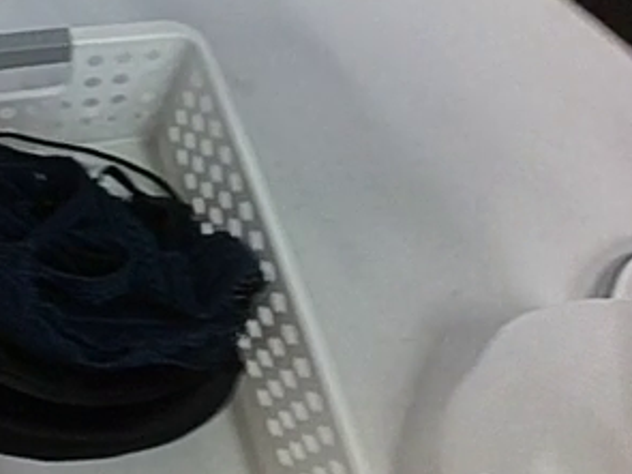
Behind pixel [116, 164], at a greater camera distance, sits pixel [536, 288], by 6 cm.
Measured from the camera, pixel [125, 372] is 26 cm away.
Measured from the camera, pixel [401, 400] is 38 cm away.
